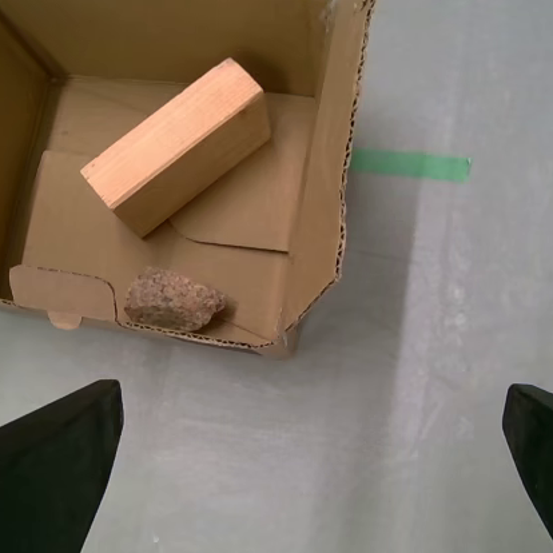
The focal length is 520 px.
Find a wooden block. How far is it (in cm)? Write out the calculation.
Location: (175, 154)
Edges: (108, 206), (260, 88)
Size in pixels = √((260 − 108)² + (206 − 88)²) = 192 px
True size ≈ 12.4 cm
Depth = focal length × true size ÷ size in pixels = 520 × 12.4 ÷ 192 = 33.6 cm
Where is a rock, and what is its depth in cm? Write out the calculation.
Location: (163, 299)
Edges: (129, 292), (219, 310)
Size in pixels = √((219 − 129)² + (310 − 292)²) = 92 px
True size ≈ 6.4 cm
Depth = focal length × true size ÷ size in pixels = 520 × 6.4 ÷ 92 = 36.2 cm
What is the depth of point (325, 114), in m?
0.250
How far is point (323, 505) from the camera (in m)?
0.346
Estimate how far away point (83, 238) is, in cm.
39.5
